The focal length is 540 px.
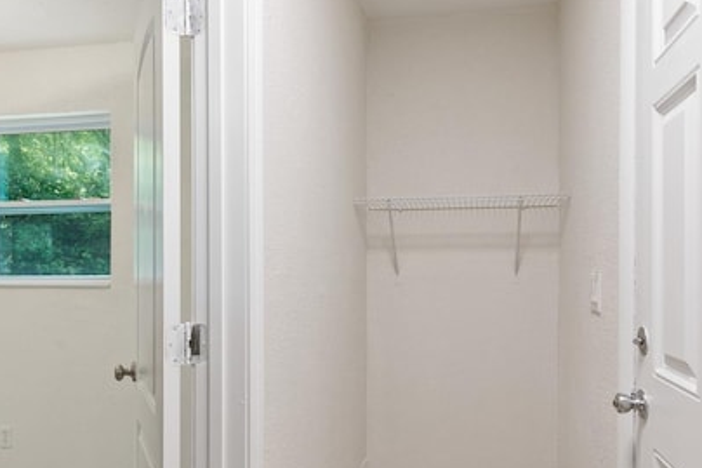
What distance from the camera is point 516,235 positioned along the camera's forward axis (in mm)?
2404

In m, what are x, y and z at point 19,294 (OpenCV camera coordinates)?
(-1.82, 0.35, 3.05)

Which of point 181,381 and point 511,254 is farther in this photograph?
point 511,254

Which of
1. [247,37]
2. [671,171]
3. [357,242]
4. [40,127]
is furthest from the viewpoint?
[40,127]

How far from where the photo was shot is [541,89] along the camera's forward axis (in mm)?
2456

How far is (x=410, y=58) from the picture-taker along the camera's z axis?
102 inches

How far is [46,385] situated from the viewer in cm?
299

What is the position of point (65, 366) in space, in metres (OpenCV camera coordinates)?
(-1.56, 0.73, 2.98)

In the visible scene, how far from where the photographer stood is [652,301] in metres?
1.13

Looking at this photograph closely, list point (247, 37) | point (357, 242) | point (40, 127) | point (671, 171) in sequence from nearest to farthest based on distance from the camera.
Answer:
point (671, 171)
point (247, 37)
point (357, 242)
point (40, 127)

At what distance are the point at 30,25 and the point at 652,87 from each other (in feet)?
9.52

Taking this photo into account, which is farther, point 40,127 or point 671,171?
point 40,127

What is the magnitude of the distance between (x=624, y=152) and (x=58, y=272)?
9.93 ft

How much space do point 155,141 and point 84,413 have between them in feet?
7.36

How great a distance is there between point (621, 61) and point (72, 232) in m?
2.96

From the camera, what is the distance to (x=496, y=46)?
2.52 metres

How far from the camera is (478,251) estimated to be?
2.45 meters

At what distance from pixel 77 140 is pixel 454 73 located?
7.14 ft

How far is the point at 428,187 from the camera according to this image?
2.52 meters

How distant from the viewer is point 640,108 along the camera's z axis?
1.26 meters

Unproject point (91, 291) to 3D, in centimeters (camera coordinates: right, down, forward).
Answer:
(-141, 32, 299)

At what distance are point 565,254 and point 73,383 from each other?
8.65 feet
